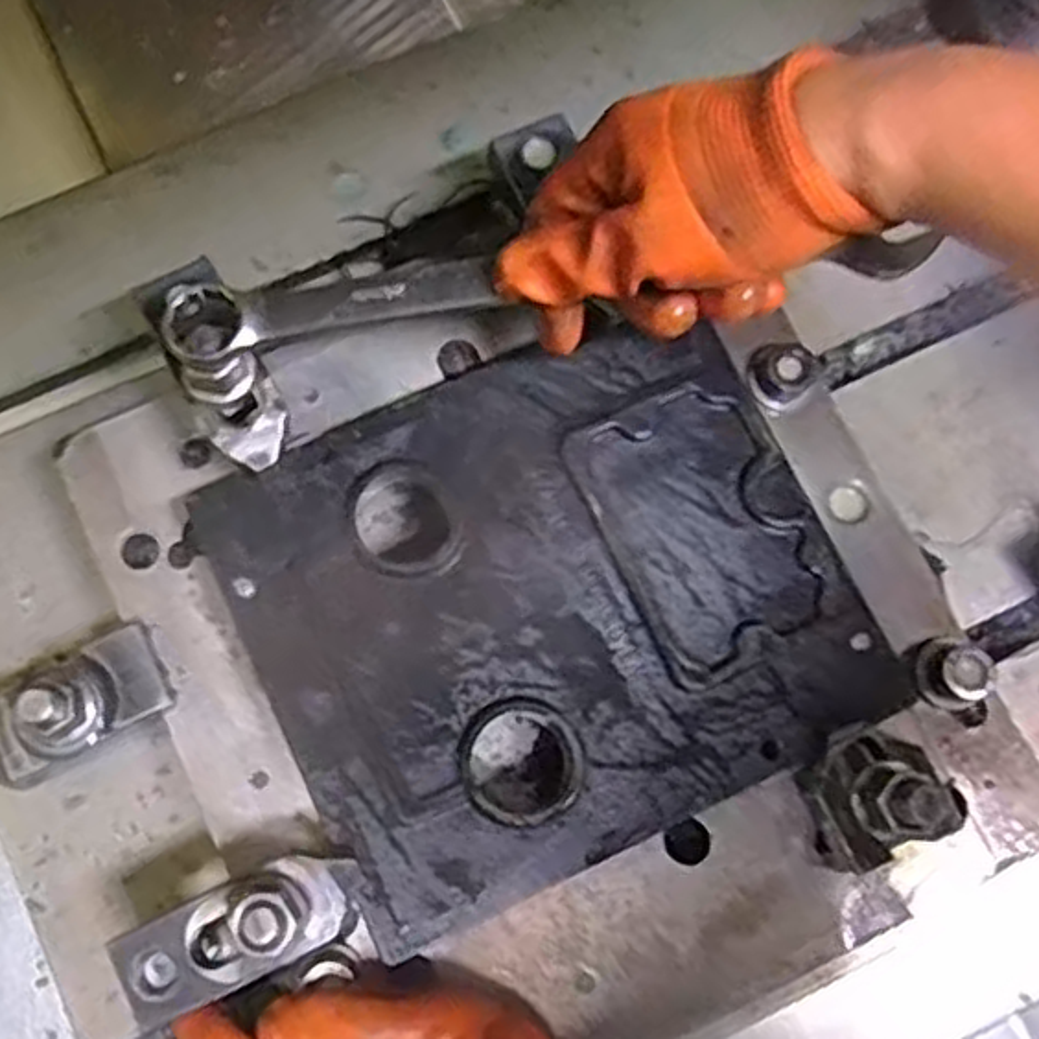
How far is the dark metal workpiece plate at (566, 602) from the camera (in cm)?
46.8
